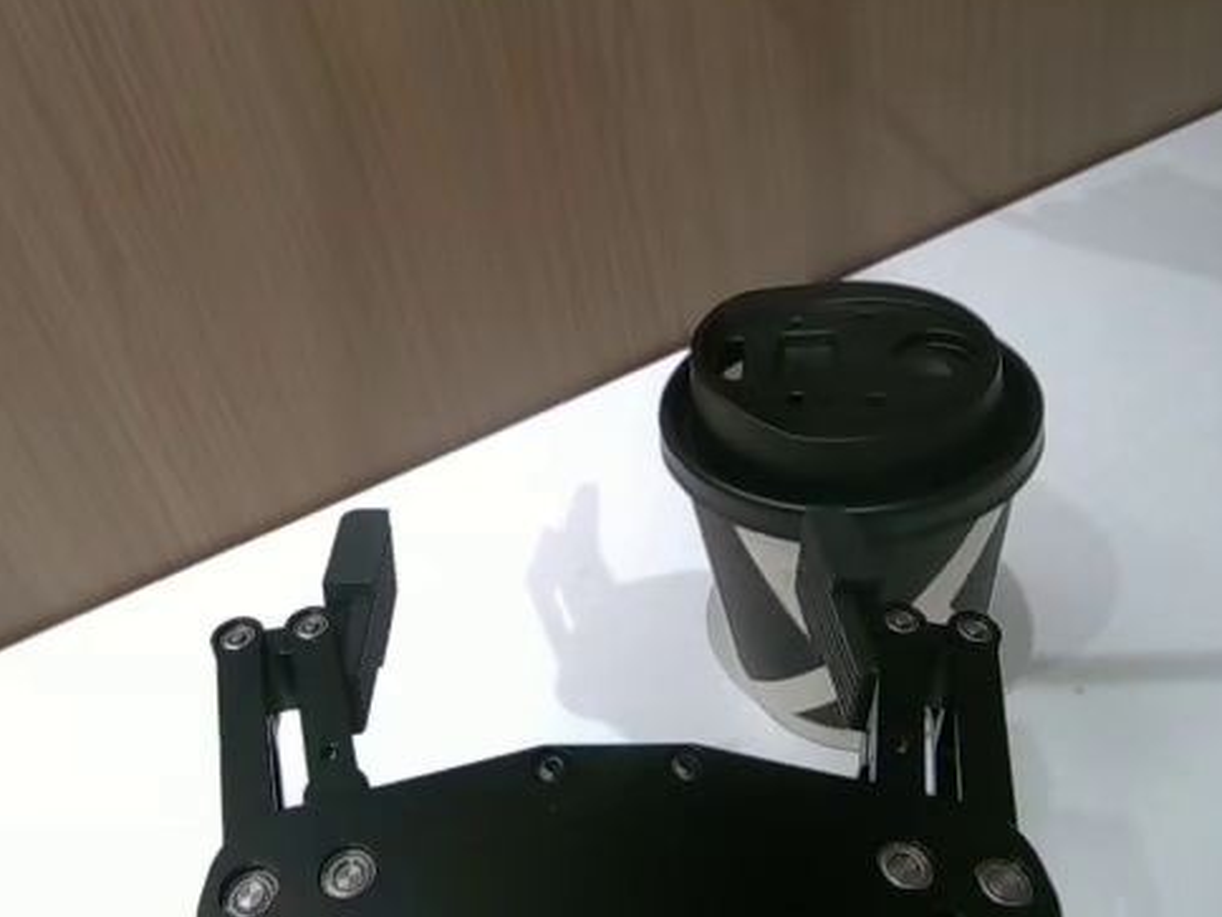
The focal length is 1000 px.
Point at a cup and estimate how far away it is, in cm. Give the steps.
Location: (869, 400)
Opposite edges: (661, 445), (998, 560)
Apparent size = √((998 − 661)² + (560 − 445)²) = 356 px
True size ≈ 8.3 cm
Distance = focal length × true size ÷ apparent size = 1000 × 8.3 ÷ 356 = 23.3 cm
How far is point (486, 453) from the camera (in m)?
0.428
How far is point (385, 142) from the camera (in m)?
0.356
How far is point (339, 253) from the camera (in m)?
0.365
